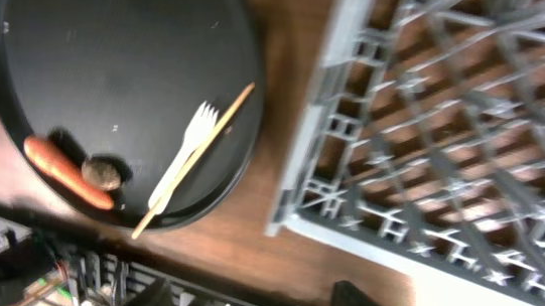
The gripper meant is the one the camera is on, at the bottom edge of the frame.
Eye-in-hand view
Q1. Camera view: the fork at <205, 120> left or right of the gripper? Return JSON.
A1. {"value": "left"}

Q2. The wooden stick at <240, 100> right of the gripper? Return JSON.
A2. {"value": false}

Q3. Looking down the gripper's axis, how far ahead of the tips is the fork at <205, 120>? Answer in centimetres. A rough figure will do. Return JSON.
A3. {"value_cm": 27}

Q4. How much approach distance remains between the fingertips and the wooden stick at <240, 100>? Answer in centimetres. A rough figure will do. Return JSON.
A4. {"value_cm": 26}

